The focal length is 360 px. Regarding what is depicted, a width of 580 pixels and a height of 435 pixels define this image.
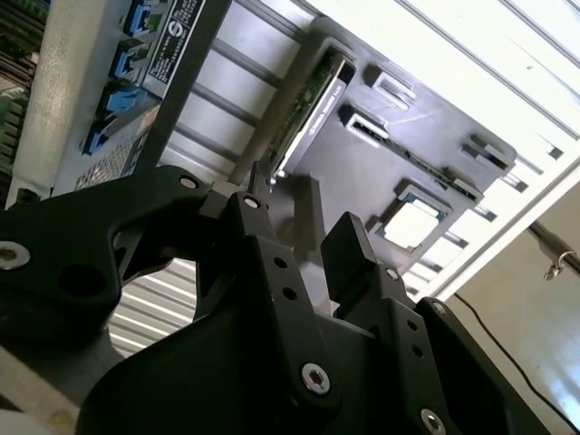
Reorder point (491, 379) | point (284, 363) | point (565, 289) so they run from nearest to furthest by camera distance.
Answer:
point (284, 363) → point (491, 379) → point (565, 289)

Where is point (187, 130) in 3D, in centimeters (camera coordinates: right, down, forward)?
(-9.1, -7.7, 32.0)

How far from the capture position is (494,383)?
0.278ft

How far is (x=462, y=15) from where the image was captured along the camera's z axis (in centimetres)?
27.3

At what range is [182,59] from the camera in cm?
27.3

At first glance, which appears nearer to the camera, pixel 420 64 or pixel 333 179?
pixel 420 64

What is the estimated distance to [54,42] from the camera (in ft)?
0.42

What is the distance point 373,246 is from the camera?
1.228 ft

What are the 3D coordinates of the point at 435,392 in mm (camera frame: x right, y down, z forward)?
(30, 36, 72)

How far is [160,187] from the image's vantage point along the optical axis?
97mm

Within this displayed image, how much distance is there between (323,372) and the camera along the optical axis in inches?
2.49

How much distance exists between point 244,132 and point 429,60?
0.542 feet

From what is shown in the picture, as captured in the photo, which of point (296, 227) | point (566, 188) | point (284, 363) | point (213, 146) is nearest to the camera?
point (284, 363)

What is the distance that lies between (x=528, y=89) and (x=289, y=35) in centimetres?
20.7

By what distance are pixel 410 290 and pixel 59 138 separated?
14.78 inches

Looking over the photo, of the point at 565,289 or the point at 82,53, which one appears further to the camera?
the point at 565,289

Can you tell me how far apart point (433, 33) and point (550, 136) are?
14.8 centimetres

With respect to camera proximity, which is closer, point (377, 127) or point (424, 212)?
point (377, 127)

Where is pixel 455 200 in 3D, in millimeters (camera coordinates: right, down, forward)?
(161, -16, 345)

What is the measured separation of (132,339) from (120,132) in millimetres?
336

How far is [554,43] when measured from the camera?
28.4 cm

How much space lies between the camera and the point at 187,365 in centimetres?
6.1

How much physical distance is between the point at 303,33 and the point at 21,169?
21.8 cm
